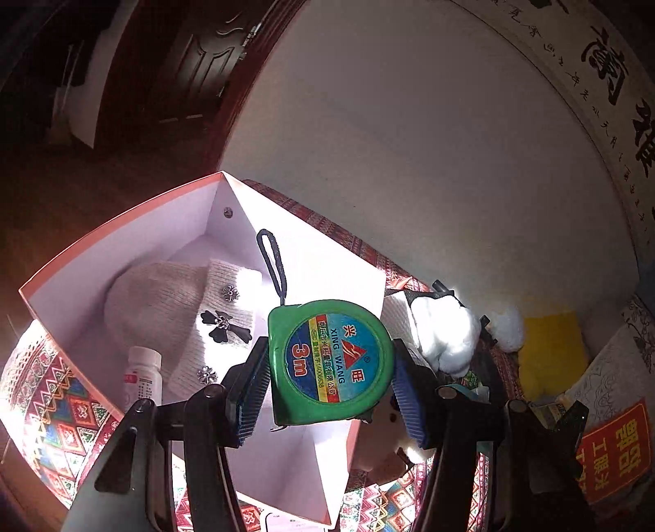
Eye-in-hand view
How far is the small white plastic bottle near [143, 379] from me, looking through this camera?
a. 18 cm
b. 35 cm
a
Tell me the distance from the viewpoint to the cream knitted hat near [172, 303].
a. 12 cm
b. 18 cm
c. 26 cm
c
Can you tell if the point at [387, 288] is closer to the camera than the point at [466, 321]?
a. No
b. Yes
a
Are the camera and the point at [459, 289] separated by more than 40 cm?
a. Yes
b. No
a
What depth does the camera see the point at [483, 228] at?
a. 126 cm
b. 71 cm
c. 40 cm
b
